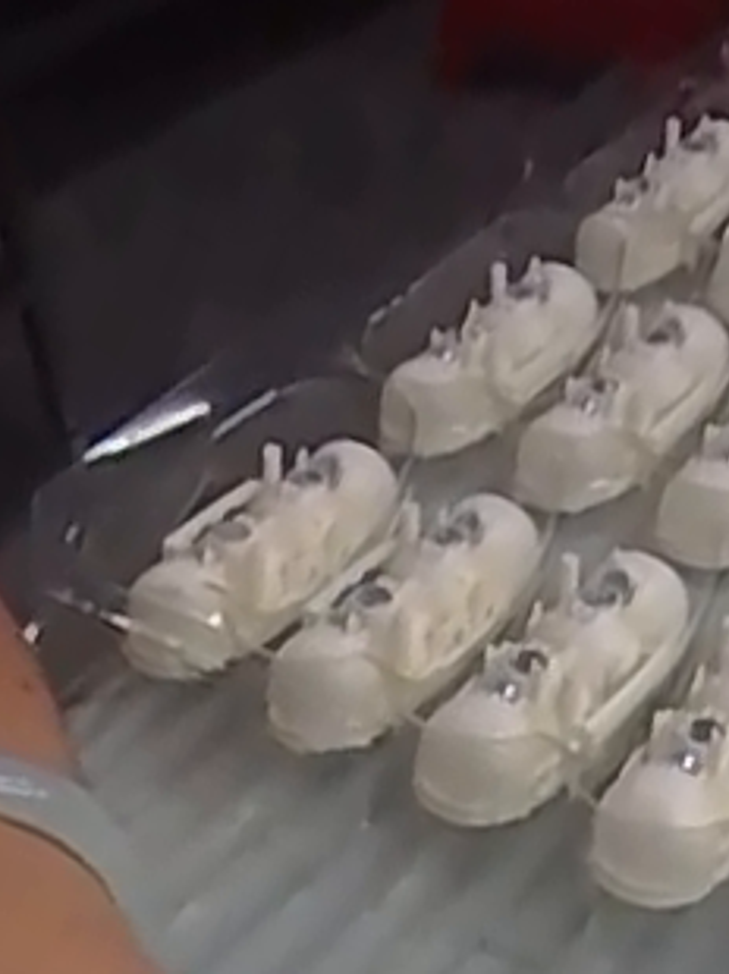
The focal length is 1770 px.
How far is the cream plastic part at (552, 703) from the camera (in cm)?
28.0
